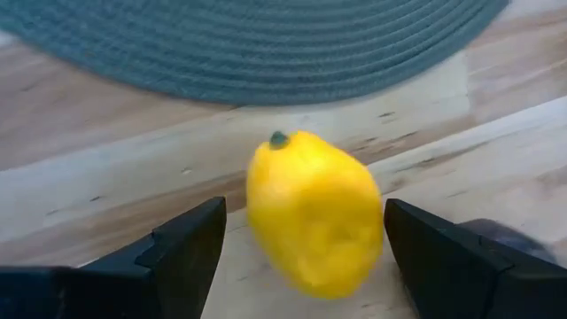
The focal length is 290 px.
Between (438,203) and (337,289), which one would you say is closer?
(337,289)

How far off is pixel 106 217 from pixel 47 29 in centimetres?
7.4

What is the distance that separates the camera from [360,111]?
142mm

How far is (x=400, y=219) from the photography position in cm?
9.5

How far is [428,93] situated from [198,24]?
118 mm

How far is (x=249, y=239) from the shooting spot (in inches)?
5.21

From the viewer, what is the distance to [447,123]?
0.156 metres

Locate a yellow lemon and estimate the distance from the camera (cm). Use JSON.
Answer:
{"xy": [315, 213], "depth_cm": 10.3}

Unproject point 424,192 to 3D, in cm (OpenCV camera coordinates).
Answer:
(7.6, 1.7, 15.6)

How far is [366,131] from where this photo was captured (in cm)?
14.4

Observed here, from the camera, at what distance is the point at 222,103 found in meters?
0.123

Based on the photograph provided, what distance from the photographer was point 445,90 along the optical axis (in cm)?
15.4

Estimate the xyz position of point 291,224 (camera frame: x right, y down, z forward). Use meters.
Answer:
(0.002, 0.022, 0.103)

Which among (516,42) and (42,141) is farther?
(516,42)

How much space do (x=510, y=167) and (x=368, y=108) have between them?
10.4cm

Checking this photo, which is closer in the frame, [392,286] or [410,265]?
[410,265]

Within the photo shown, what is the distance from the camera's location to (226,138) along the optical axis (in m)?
0.126

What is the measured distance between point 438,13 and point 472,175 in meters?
0.091
